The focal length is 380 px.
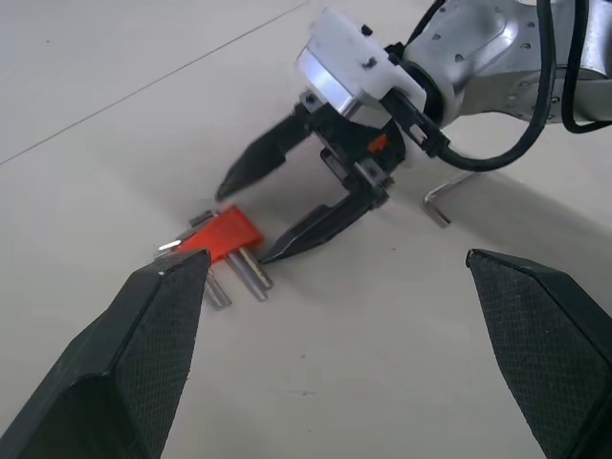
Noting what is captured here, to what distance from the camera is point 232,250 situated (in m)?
0.233

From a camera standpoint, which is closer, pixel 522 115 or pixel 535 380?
pixel 535 380

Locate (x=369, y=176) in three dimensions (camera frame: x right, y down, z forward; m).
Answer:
(0.036, -0.030, 0.210)

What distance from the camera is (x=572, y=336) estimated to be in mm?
65

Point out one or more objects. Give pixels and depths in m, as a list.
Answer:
- hex key holder [222, 236]: 0.236 m

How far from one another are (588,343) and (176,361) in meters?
0.076

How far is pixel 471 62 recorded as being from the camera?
20.9cm

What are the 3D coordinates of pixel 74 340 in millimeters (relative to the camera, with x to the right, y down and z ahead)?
(-39, 19, 63)

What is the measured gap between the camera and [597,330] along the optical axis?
0.063m

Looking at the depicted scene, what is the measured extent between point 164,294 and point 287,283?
159 mm

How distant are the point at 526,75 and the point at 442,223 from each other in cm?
10.6

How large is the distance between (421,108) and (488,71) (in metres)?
0.055

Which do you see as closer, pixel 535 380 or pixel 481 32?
pixel 535 380

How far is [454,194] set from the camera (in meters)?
0.286

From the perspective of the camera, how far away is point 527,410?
0.249 feet

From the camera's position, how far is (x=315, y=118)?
212mm

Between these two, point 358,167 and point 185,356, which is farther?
point 358,167

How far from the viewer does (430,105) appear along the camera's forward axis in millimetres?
217
